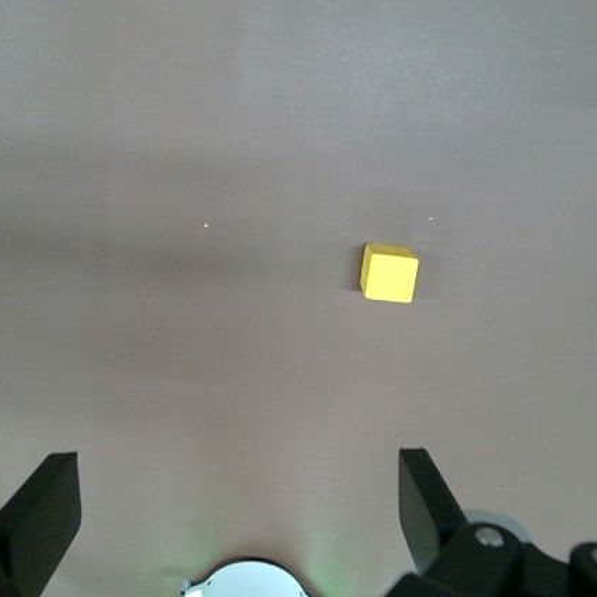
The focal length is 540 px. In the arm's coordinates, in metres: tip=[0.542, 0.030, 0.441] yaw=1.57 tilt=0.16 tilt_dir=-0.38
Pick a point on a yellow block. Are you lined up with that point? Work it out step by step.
Yellow block: at (388, 266)
Going straight down, the gripper lands at: (285, 210)
Error right in the picture ≈ 0.108 m
Error up in the picture ≈ -0.052 m
Picture right, in the arm's axes = (cos(yaw), sin(yaw)) = (cos(1.57), sin(1.57)) = (0.001, 1.000)
Picture up, in the arm's axes = (-sin(yaw), cos(yaw)) = (-1.000, 0.001)
Move = error right · picture right + error up · picture up = 0.108 · (0.001, 1.000) + (-0.052) · (-1.000, 0.001) = (0.052, 0.108) m
Goal = tip + move = (0.542, 0.030) + (0.052, 0.108) = (0.594, 0.138) m
Length of the move = √(0.052² + 0.108²) = 0.120 m
Lined up (within 0.02 m)? 0.120 ≥ 0.02, so no
